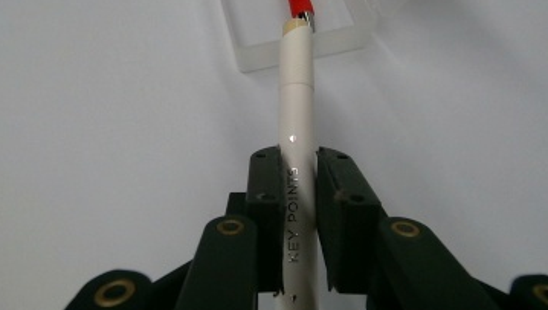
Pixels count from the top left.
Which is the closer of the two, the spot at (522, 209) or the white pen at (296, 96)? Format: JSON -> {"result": "white pen at (296, 96)"}
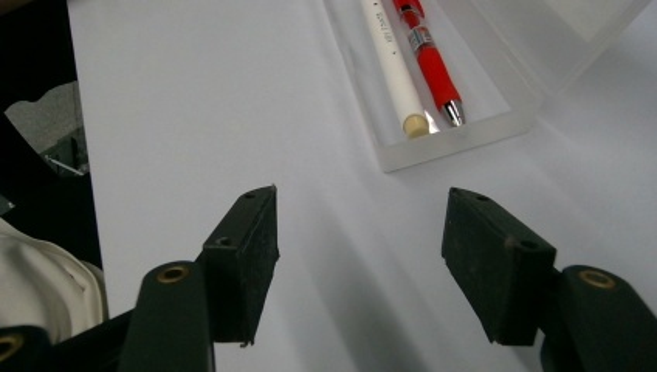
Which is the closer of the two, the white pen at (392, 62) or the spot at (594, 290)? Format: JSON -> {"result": "spot at (594, 290)"}
